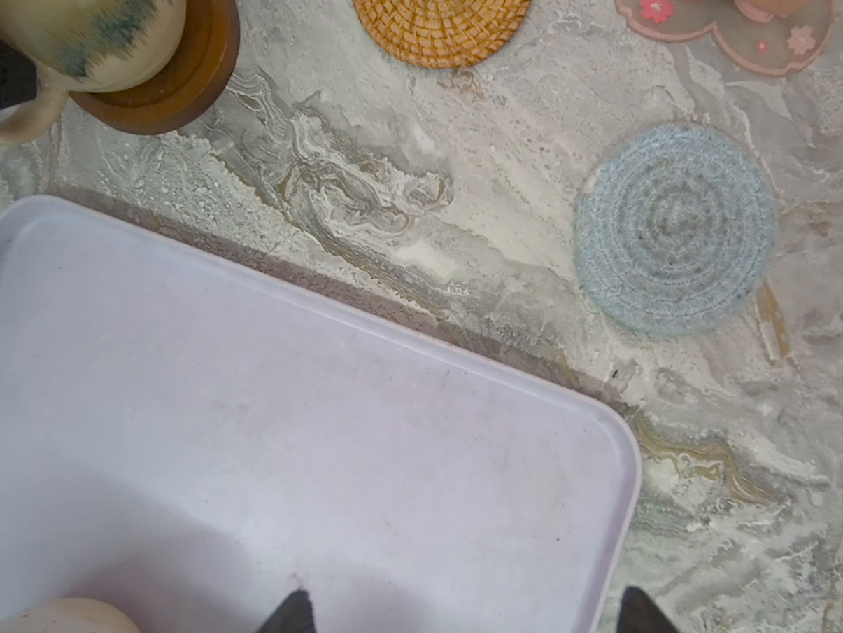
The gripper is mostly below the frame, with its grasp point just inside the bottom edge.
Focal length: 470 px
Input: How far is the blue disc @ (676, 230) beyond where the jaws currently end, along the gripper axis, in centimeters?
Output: about 19.1 centimeters
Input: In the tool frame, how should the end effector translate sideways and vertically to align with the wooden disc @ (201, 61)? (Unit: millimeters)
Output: 149 millimeters to the left, then 105 millimeters up
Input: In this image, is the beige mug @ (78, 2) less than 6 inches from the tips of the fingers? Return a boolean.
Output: false
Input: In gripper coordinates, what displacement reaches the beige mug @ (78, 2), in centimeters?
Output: 16.2 centimeters to the left, then 12.1 centimeters up, then 17.4 centimeters forward
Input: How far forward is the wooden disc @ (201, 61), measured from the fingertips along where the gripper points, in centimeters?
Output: about 24.5 centimeters
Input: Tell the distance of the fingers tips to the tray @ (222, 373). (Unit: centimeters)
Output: about 21.9 centimeters
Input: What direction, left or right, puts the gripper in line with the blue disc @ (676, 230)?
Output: right
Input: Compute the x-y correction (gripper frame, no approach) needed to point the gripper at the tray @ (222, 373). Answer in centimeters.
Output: 13.5 centimeters to the left, then 4.2 centimeters down
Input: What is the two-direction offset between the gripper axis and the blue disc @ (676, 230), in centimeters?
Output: 11.5 centimeters to the right, then 2.8 centimeters up
